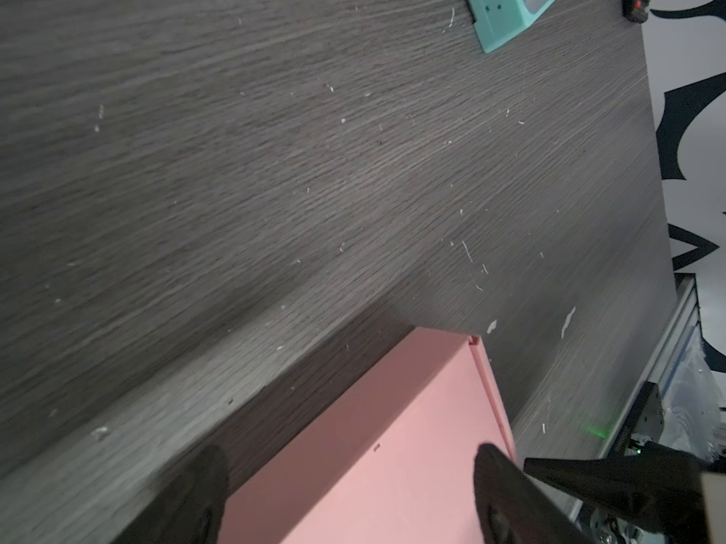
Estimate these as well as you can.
| the pink box near column 399, row 456 left or right of hand | right |
| jaw tips to the pink box near column 399, row 456 forward along the gripper's axis | 27 millimeters |
